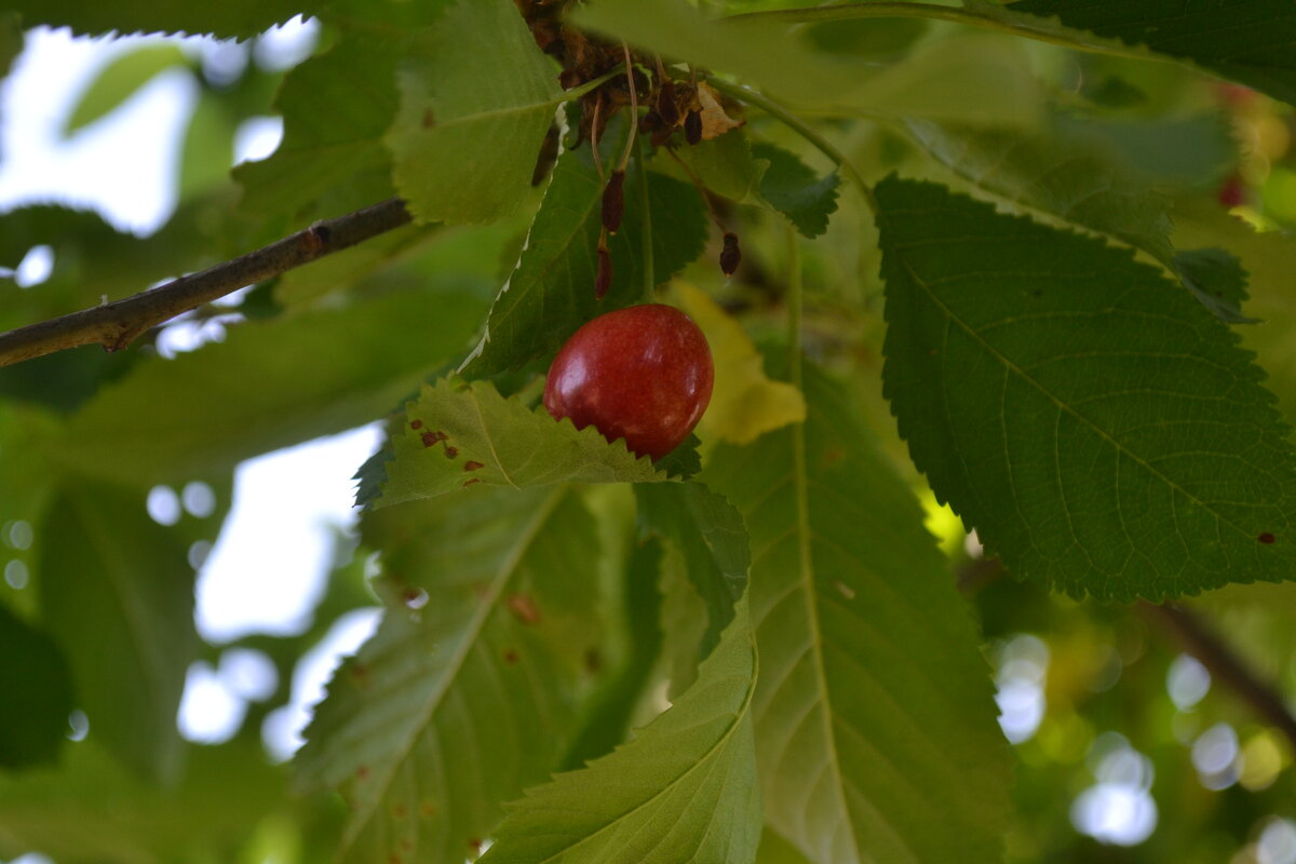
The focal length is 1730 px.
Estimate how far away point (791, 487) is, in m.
0.263
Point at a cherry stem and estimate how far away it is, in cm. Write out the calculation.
Position in the image: (646, 221)
Edges: (637, 136), (650, 302)
Size in pixels = sqrt((650 - 637)**2 + (302 - 136)**2) = 167 px
Physical size ~ 2.2 cm
Distance from the camera = focal length * physical size / size in pixels = 1730 * 2.2 / 167 = 22.8 cm
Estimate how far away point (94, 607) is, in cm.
36.7
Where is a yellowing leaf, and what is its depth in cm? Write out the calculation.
Position in the image: (739, 377)
Edges: (686, 283), (766, 432)
Size in pixels = sqrt((766 - 686)**2 + (432 - 283)**2) = 169 px
Physical size ~ 2.5 cm
Distance from the camera = focal length * physical size / size in pixels = 1730 * 2.5 / 169 = 25.6 cm
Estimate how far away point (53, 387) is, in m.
0.320
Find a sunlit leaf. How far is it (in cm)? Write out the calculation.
Position in the image: (498, 446)
Edges: (394, 441), (666, 474)
Size in pixels = sqrt((666 - 394)**2 + (474 - 441)**2) = 274 px
Physical size ~ 3.0 cm
Distance from the camera = focal length * physical size / size in pixels = 1730 * 3.0 / 274 = 18.9 cm
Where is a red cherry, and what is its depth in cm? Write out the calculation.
Position in the image: (634, 377)
Edges: (544, 385), (714, 372)
Size in pixels = sqrt((714 - 544)**2 + (385 - 372)**2) = 170 px
Physical size ~ 2.0 cm
Distance from the camera = focal length * physical size / size in pixels = 1730 * 2.0 / 170 = 20.4 cm
